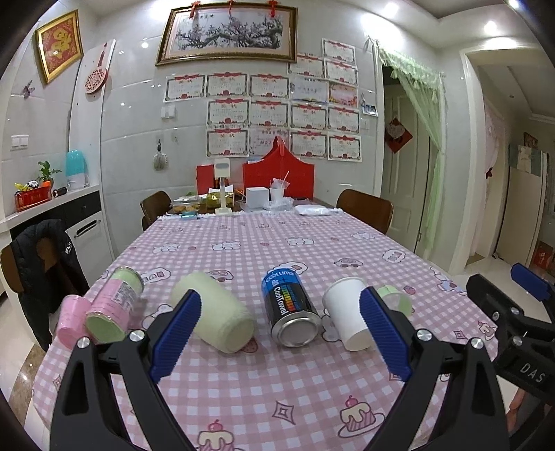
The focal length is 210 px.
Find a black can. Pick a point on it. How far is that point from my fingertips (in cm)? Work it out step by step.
Where the fingertips would meet: at (279, 287), depth ≈ 13.1 cm
Black can: at (289, 308), depth ≈ 24.2 cm
Ahead = object depth - fingertip depth = 24.2 - 13.1 = 11.1 cm
Right of the fingertips ≈ 1.3 cm
Down from the fingertips ≈ 5.6 cm
Straight-line distance = √(ahead² + right² + down²) = √(11.1² + 1.3² + 5.6²) = 12.5 cm
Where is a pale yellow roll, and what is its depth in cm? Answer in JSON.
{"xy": [215, 312], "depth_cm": 22.6}
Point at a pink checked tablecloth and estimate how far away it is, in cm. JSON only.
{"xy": [263, 388], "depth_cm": 19.2}
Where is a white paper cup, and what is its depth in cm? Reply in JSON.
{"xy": [347, 312], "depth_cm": 25.0}
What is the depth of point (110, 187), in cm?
113.7
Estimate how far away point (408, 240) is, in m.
2.128
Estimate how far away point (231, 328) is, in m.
0.215
